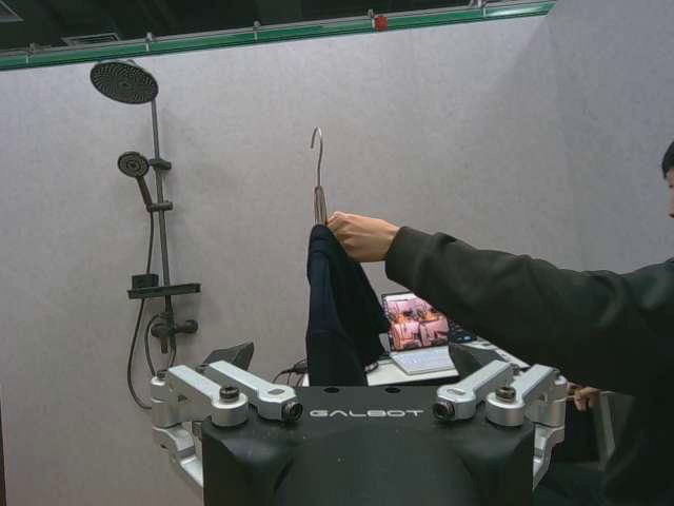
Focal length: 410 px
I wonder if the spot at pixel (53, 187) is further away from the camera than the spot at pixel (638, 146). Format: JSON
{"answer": true}
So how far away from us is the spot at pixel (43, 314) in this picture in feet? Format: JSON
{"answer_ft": 5.8}
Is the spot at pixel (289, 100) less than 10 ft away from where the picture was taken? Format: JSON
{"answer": true}
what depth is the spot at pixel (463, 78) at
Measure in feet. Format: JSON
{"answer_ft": 6.0}
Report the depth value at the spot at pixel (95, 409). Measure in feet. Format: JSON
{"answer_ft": 5.7}
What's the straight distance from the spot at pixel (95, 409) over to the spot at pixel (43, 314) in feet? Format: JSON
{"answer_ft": 1.5}
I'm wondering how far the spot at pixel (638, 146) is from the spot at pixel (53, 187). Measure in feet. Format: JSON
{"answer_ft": 7.6}
